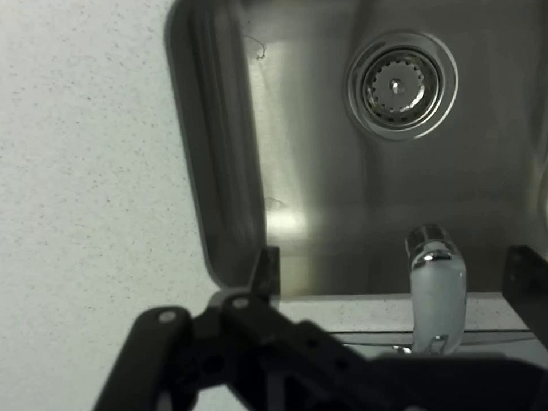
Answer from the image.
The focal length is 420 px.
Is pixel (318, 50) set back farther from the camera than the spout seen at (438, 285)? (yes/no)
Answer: Yes.
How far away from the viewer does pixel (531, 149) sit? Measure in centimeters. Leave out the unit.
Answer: 44.5
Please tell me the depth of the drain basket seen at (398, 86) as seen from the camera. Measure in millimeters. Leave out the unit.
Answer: 448
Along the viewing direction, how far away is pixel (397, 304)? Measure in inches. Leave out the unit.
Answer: 14.6
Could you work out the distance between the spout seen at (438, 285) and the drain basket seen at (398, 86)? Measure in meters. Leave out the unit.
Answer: 0.317
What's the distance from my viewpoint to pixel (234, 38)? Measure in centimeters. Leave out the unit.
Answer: 43.1
